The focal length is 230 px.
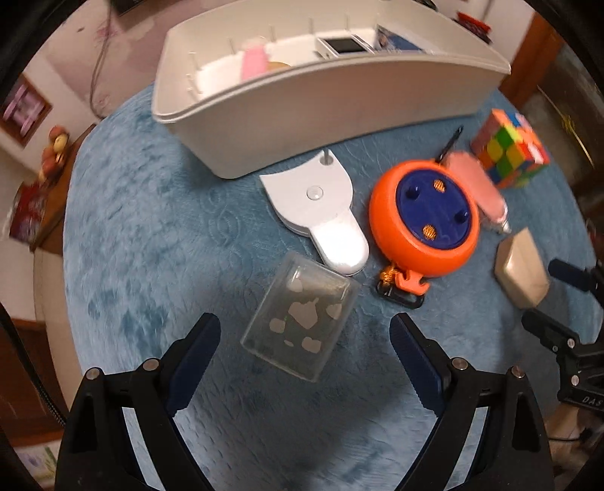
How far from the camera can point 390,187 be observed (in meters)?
0.125

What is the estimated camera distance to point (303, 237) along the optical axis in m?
0.155

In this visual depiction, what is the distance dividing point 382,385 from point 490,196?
0.164 m

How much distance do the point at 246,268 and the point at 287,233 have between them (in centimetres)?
3.7

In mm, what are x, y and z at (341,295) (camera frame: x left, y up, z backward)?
(-24, -27, -143)

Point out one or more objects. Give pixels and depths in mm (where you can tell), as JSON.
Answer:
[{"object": "white flat gadget", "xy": [321, 212], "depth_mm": 139}, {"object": "clear plastic case", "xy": [302, 321]}, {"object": "beige block", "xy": [523, 272]}, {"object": "white bin", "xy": [340, 94], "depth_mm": 118}]

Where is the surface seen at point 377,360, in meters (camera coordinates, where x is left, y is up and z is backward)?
(-0.048, -0.069, -0.131)

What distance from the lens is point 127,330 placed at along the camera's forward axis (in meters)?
0.147

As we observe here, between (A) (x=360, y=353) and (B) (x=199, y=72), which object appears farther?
(B) (x=199, y=72)

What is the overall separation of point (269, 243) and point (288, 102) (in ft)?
0.300

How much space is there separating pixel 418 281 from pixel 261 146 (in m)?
0.131

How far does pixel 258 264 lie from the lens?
153mm

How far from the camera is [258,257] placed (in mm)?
154

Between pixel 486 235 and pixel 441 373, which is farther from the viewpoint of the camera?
pixel 486 235

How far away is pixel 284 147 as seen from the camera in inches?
6.04

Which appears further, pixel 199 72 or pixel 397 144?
pixel 199 72

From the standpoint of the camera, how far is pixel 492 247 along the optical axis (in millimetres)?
141

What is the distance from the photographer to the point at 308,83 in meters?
0.101
